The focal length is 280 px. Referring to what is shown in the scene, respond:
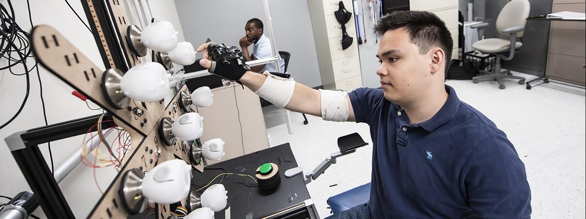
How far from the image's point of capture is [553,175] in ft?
6.24

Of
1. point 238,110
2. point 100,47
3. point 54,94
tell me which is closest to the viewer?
point 100,47

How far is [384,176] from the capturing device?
1.02m

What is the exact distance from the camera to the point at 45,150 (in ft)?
3.26

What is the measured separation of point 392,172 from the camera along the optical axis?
1006 mm

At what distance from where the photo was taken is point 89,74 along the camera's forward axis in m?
0.48

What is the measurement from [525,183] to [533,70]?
382 cm

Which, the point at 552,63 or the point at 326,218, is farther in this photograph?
the point at 552,63

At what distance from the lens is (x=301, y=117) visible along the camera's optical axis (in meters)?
3.50

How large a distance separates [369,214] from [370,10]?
2.96 m

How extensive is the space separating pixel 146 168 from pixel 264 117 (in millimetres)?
3127

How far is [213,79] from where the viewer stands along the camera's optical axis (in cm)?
258

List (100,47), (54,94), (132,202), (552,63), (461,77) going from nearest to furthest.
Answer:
(132,202) → (100,47) → (54,94) → (552,63) → (461,77)

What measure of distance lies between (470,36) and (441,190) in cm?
418

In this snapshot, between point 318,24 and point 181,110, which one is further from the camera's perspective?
point 318,24

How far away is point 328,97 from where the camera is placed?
48.3 inches

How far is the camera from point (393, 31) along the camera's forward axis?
96 cm

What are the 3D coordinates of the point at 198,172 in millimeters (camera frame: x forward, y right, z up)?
(1204, -400, -267)

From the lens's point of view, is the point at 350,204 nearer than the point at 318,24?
Yes

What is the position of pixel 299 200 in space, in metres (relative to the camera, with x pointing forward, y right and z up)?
(0.99, 0.02, -0.32)

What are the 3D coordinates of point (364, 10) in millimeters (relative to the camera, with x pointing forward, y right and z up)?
(3535, 897, 1232)

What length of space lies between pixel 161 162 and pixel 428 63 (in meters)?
0.84

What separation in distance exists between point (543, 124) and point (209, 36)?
371 cm
